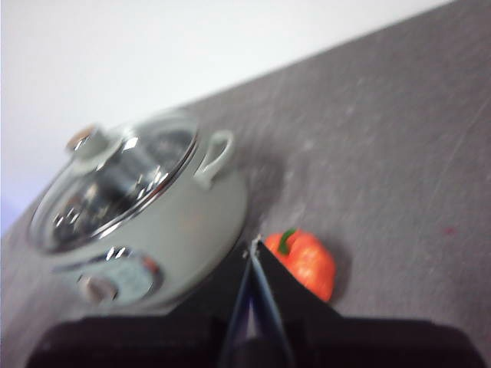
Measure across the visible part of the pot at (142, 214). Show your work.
Real size: about 23.3 cm
Endpoints: (98, 303), (189, 116)
Size in the image = sqrt((189 - 98)^2 + (303 - 116)^2) = 208 px
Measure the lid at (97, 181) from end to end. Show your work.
Real size: about 22.3 cm
Endpoints: (33, 240), (172, 115)
Size in the image = sqrt((172 - 33)^2 + (240 - 115)^2) = 187 px
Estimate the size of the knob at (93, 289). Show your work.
Real size: about 3.6 cm
Endpoints: (79, 289), (116, 289)
Size in the image = 116 - 79 = 37 px
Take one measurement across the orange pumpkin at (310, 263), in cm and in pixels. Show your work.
Real size: about 6.4 cm
Endpoints: (283, 234), (333, 287)
Size in the image = sqrt((333 - 283)^2 + (287 - 234)^2) = 73 px
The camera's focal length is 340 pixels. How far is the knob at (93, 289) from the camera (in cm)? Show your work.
Depth = focal length * real size / size in the image = 340 * 3.6 / 37 = 33.1 cm
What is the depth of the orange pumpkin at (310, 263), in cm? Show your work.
Depth = focal length * real size / size in the image = 340 * 6.4 / 73 = 29.8 cm
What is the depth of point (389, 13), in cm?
68.6
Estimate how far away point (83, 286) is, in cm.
34.5
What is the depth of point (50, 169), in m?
1.21
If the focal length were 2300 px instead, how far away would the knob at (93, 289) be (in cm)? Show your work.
Depth = focal length * real size / size in the image = 2300 * 3.6 / 37 = 223.8 cm
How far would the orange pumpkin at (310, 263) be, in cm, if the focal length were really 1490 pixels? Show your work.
Depth = focal length * real size / size in the image = 1490 * 6.4 / 73 = 130.6 cm
